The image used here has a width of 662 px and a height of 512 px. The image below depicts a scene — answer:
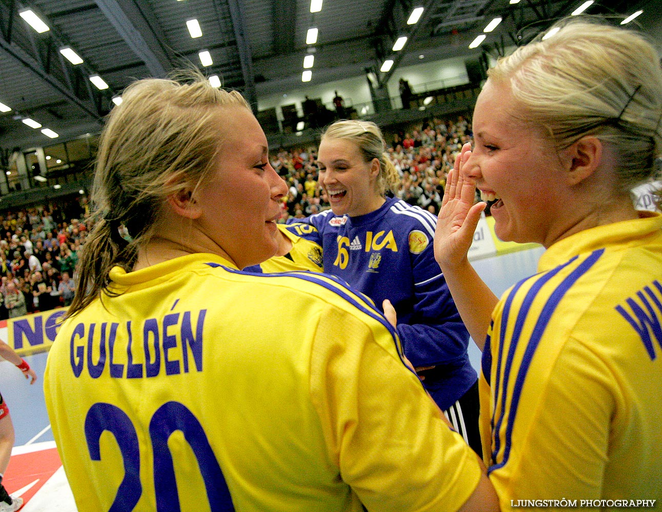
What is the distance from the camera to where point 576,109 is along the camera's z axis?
3.39 ft

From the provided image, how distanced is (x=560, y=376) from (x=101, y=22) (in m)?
16.7

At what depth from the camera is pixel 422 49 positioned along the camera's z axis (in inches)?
911

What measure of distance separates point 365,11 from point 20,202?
1702 centimetres

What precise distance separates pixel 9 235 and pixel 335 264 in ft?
66.5

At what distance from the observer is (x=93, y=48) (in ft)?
51.3

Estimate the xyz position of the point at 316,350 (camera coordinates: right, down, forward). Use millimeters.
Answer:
(-24, 162, 808)

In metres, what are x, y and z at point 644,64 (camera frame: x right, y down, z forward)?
(0.70, -0.43, 1.05)

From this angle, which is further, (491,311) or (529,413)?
(491,311)

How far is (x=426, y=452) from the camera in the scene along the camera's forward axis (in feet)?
2.72

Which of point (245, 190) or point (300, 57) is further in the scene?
point (300, 57)

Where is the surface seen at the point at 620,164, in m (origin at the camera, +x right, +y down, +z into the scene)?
(0.67, -0.21, 1.09)

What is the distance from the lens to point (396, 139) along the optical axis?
2070 cm

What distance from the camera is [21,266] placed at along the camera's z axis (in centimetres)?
1530

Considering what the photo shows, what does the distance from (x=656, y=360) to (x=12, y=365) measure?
12.5m

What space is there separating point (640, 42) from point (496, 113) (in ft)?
1.09

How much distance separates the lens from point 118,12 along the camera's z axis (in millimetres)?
11492

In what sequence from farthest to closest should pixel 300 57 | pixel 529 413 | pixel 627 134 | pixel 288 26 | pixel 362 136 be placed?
pixel 300 57
pixel 288 26
pixel 362 136
pixel 627 134
pixel 529 413

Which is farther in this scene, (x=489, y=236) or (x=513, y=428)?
(x=489, y=236)

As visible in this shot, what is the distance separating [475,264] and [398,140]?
34.7 feet

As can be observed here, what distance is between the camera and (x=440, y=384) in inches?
84.7

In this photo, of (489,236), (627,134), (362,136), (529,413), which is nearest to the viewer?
(529,413)

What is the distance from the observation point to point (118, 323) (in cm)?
98
